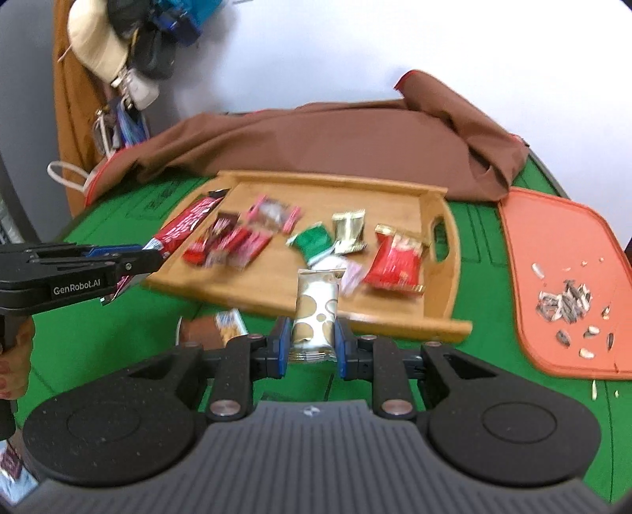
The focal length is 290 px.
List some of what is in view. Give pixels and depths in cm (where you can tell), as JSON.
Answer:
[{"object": "red stick packet", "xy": [186, 225]}, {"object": "orange tray", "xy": [553, 237], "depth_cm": 33.9}]

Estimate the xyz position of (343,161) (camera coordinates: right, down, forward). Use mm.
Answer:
(51, -147, 463)

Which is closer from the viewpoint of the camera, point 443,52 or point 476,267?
point 476,267

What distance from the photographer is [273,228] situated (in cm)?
37.3

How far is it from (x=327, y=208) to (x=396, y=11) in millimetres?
718

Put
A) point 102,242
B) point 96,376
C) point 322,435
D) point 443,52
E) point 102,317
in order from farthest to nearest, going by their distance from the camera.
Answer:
point 443,52, point 102,242, point 102,317, point 96,376, point 322,435

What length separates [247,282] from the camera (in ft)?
1.03

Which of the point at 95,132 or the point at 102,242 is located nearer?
the point at 102,242

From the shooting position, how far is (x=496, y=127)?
17.78 inches

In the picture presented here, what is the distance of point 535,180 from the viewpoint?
1.605ft

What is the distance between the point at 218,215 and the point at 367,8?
0.78m

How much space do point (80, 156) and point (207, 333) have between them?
100.7 cm

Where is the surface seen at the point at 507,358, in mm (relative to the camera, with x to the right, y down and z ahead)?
(190, 104, 227)

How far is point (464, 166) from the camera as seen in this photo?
0.43 m

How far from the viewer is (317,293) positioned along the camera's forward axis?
15.6 cm

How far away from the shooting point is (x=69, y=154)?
75.0cm

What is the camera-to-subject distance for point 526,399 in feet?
0.16

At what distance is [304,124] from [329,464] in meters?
0.52
